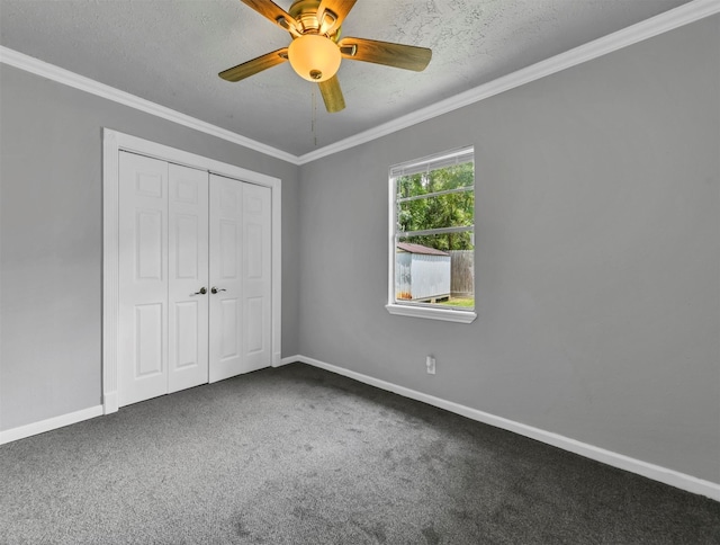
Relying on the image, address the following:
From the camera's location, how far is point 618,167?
2025 mm

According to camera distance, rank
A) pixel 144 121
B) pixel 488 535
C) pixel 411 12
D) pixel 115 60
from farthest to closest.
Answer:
pixel 144 121, pixel 115 60, pixel 411 12, pixel 488 535

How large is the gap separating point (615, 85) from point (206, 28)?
247 centimetres

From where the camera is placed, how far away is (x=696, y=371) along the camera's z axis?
1806mm

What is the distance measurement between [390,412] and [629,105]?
2.64 m

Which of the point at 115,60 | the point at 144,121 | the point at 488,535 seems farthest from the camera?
the point at 144,121

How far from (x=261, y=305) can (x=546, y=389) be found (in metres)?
2.90

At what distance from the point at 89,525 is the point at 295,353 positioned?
2707 millimetres

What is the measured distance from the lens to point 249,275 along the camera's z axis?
12.2 ft

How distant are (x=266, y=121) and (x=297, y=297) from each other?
2028 millimetres

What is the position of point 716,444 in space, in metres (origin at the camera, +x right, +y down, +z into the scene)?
(1.86, 0.89, 1.75)

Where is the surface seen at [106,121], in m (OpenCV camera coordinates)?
(-2.02, -1.20, 2.67)

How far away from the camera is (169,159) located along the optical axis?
120 inches

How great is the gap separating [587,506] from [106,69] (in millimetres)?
3995

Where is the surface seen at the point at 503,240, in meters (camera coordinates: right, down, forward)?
(1.07, -0.24, 2.50)

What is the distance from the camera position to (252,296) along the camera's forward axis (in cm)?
377

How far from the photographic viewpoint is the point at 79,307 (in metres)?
2.54

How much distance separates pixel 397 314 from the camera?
3.18 m

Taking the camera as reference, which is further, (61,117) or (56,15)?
(61,117)

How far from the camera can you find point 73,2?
70.8 inches

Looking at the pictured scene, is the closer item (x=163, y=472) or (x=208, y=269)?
(x=163, y=472)

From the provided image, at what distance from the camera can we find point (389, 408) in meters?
2.85

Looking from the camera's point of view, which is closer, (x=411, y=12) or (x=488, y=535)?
(x=488, y=535)
